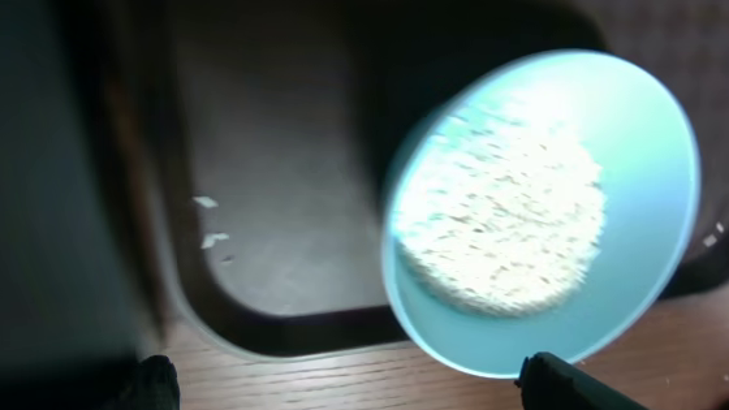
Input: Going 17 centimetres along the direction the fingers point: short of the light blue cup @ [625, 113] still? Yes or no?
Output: No
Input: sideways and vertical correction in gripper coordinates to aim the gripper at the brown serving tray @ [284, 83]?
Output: Left: 2.3 centimetres / up: 5.1 centimetres
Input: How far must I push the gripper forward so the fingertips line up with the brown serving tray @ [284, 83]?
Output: 9.6 centimetres
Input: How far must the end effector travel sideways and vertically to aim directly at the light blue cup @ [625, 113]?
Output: Right: 10.4 centimetres / up: 4.2 centimetres
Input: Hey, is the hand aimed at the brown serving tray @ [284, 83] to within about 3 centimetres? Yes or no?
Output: No
